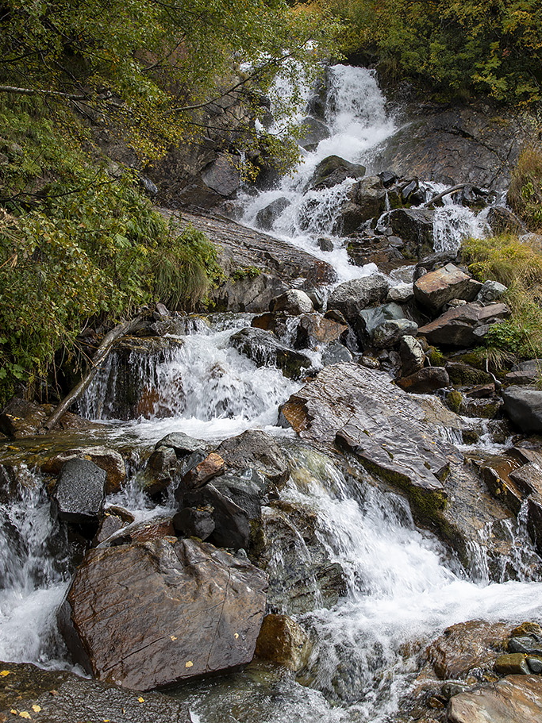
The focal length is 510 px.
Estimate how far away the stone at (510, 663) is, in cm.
321.7
